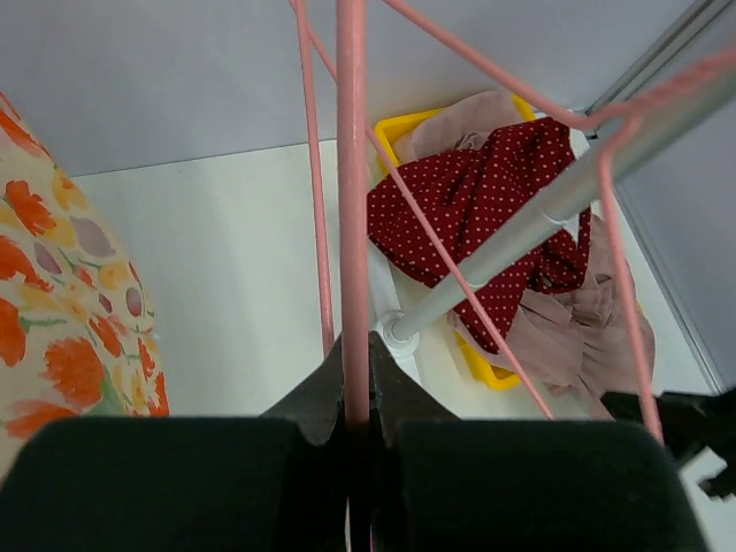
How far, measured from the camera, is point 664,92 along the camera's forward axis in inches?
5.88

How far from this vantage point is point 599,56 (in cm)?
63.8

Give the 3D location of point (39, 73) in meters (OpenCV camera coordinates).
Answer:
(-0.293, -0.184, 0.394)

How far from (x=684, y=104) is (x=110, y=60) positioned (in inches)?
17.70

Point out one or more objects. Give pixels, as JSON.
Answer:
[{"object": "hanger", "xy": [351, 173]}]

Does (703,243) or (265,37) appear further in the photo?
(703,243)

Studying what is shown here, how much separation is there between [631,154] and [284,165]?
0.500 meters

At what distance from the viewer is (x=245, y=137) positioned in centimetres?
57.0

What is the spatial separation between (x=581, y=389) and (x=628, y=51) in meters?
0.499

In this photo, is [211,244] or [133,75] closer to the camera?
[133,75]

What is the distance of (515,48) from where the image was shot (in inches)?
22.15

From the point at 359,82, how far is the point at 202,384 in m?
0.486

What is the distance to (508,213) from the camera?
1.635 ft

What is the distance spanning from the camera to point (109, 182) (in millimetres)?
551

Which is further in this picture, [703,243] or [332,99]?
[703,243]

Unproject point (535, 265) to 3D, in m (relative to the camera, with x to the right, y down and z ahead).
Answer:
(0.195, -0.018, 0.526)

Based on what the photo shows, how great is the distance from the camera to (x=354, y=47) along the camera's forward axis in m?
0.073

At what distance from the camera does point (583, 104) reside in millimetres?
757
